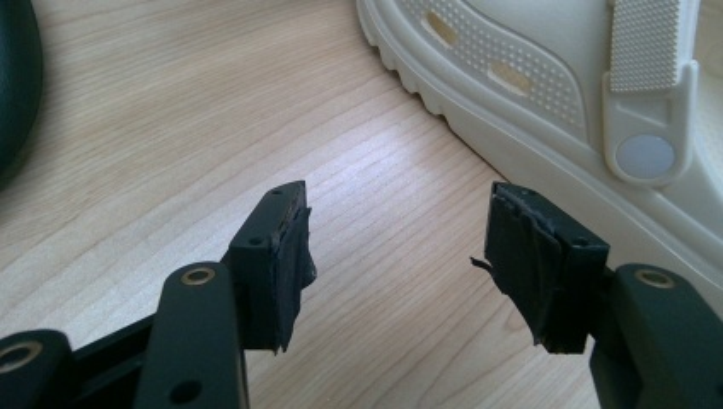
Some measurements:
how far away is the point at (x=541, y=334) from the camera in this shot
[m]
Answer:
Its depth is about 0.079 m.
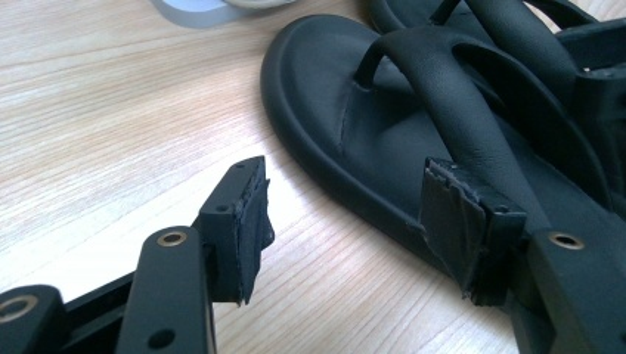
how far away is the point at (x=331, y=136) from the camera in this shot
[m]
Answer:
Its depth is about 0.172 m.
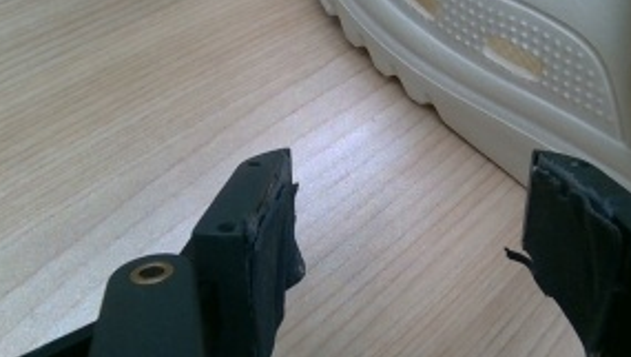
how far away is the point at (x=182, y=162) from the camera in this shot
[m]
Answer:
Its depth is about 0.159 m.
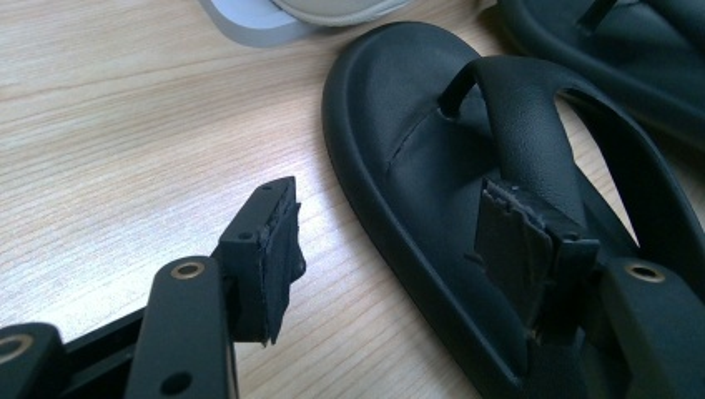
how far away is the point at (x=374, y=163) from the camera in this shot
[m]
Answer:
Its depth is about 0.156 m.
